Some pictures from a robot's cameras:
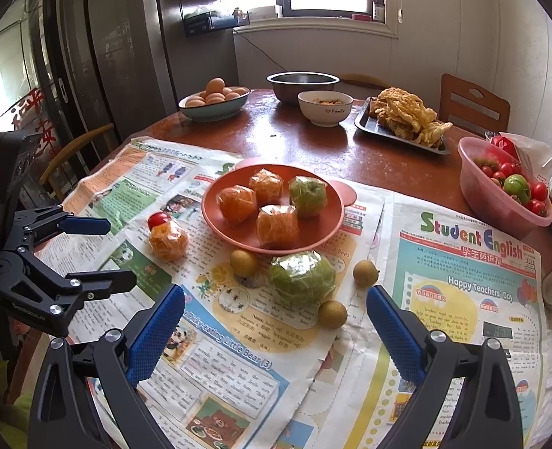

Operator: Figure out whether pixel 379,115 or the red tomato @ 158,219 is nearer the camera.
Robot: The red tomato @ 158,219.
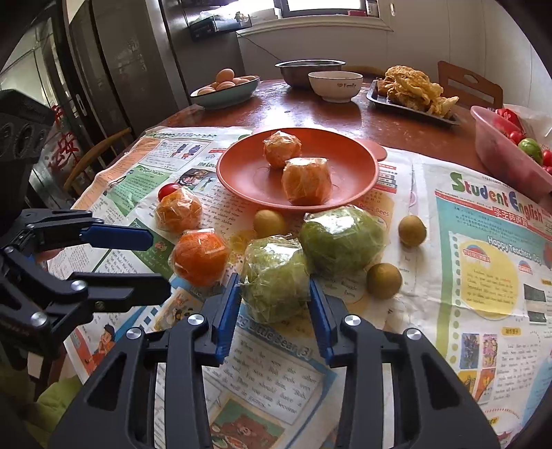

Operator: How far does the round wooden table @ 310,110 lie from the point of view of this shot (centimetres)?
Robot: About 34.5 centimeters.
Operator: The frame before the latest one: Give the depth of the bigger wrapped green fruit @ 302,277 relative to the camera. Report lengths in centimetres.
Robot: About 16.4 centimeters.
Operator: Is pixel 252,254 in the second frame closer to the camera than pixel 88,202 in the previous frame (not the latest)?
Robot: Yep.
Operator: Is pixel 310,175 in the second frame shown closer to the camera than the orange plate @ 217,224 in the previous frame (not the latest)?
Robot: Yep.
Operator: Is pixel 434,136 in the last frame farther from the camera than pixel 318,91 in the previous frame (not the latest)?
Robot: Nope.
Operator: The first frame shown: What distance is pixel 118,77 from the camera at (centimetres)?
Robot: About 71.6 centimeters.
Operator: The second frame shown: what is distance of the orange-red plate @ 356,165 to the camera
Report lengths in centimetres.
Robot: About 19.1 centimeters.
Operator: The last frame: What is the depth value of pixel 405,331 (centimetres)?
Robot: About 6.4 centimeters.
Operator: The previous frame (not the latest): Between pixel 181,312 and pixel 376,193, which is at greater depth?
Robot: Pixel 376,193.
